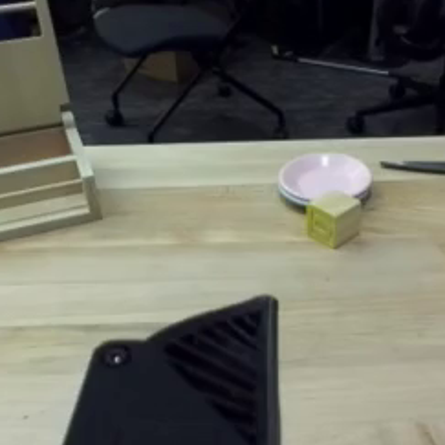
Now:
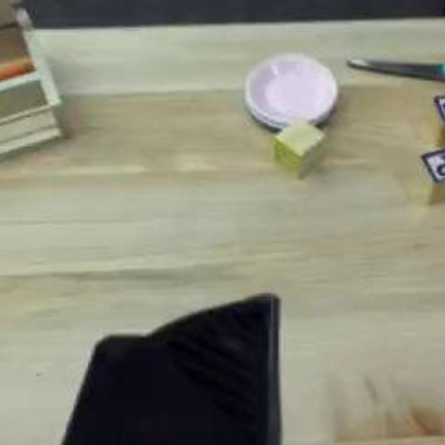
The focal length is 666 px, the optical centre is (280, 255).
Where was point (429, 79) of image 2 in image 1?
out of view
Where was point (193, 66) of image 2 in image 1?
[227, 168]
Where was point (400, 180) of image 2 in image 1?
[443, 249]
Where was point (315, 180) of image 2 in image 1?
[352, 249]
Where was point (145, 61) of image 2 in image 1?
[181, 165]
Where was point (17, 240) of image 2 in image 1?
[28, 297]
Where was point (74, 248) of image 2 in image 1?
[88, 303]
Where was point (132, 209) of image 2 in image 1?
[155, 271]
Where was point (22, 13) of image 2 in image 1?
[68, 114]
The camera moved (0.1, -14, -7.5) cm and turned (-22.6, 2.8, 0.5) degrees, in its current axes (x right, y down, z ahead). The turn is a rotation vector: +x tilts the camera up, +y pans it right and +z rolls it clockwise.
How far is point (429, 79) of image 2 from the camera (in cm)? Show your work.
In image 1: out of view, so can't triangulate
Depth by eye ≈ 60.9 cm
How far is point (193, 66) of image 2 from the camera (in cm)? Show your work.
In image 1: (227, 168)
Lens distortion: small
Corrected for the turn = (227, 168) rotated by (22.6, -2.8, -0.5) degrees = (181, -131)
Parallax in y = -131 - 66 = -197 px
Pixels from centre = -131 - 255 = -386 px
Depth = (focal length * move down - pixels from centre * move ahead) / parallax = (666 * (-14) - (-386) * (-7.5)) / (-197) = (-9324 - 2895) / (-197) = -12219 / (-197) = 62.0 cm
